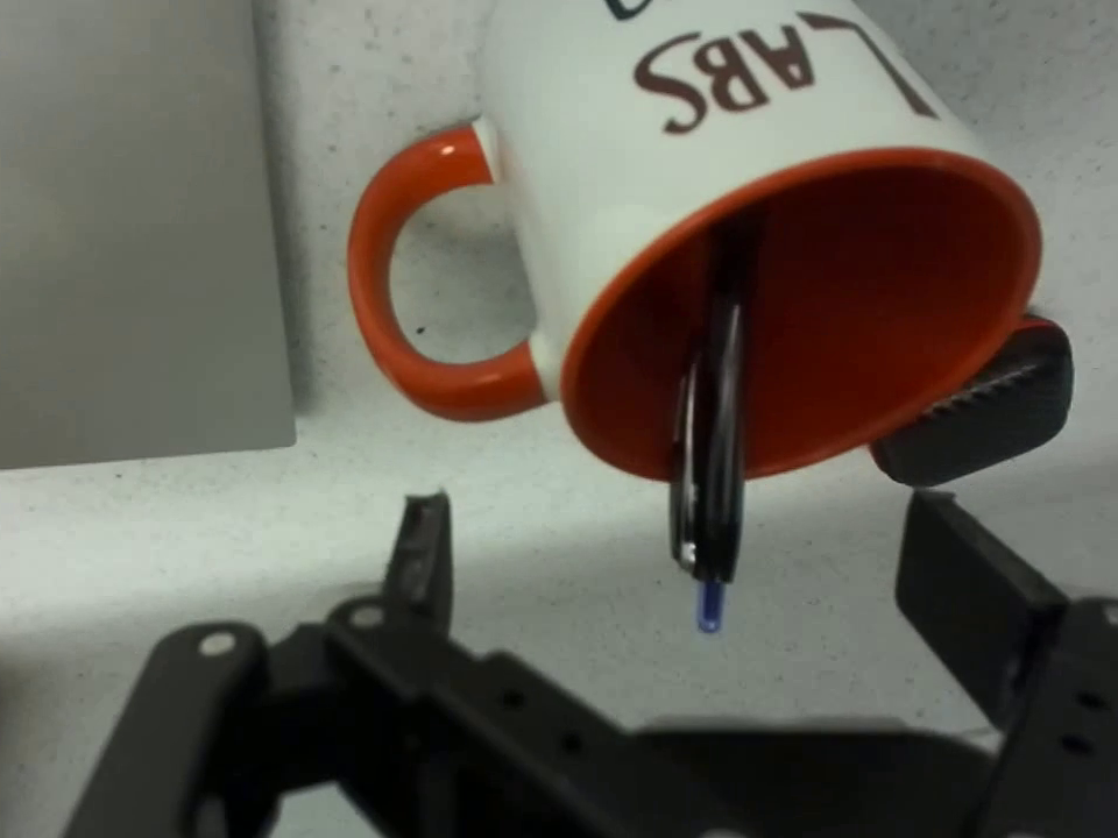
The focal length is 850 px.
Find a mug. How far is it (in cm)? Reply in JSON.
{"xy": [683, 112], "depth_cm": 14.0}
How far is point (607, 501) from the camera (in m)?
0.365
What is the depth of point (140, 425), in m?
0.257
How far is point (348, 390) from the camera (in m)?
0.284
